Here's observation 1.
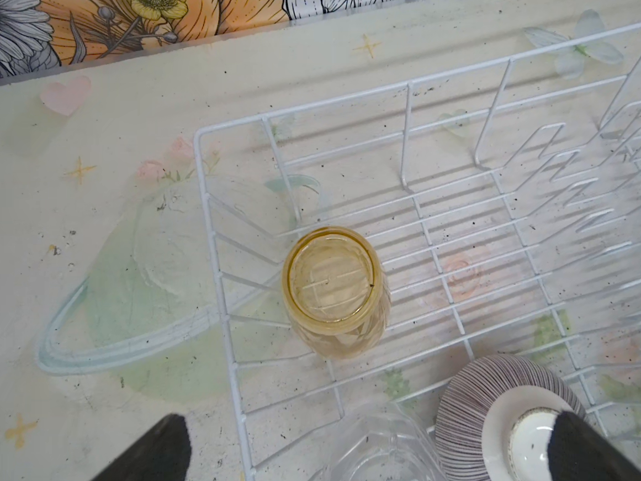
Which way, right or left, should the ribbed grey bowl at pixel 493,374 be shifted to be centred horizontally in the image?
left

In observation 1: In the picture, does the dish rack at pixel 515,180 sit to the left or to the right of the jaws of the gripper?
right

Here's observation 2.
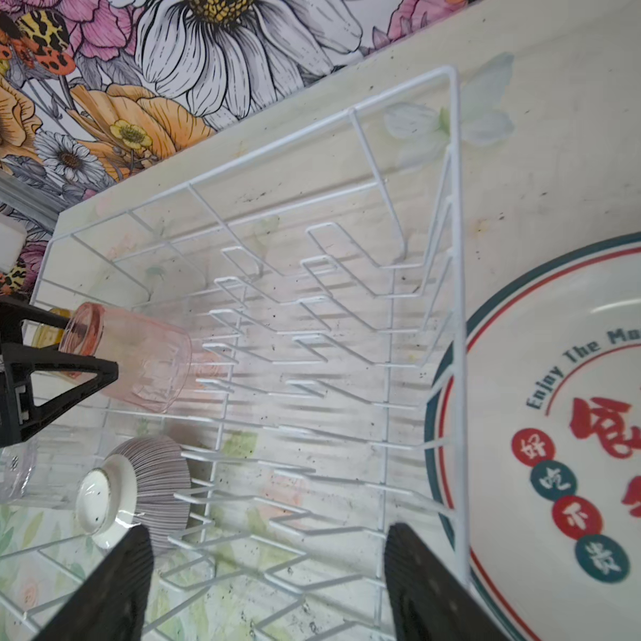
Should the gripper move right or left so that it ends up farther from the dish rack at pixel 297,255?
left

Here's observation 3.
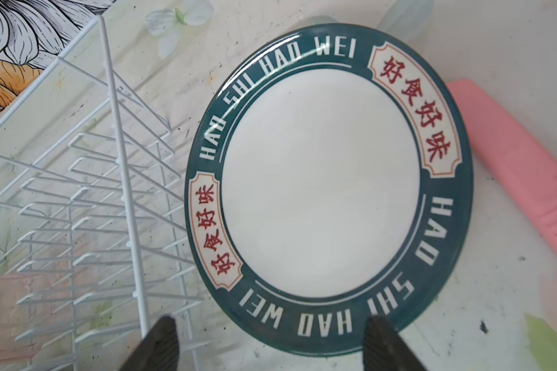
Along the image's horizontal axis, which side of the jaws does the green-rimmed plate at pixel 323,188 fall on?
right

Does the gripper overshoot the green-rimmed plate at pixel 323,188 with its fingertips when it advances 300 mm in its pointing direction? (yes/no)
yes

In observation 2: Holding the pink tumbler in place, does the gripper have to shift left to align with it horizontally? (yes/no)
yes

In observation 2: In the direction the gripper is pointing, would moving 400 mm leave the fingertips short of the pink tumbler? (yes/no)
no

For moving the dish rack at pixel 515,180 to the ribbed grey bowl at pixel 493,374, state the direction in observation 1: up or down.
down

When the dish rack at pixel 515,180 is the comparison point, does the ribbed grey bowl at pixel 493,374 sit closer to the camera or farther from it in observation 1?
closer

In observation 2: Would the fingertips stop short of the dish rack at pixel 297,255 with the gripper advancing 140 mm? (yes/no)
yes

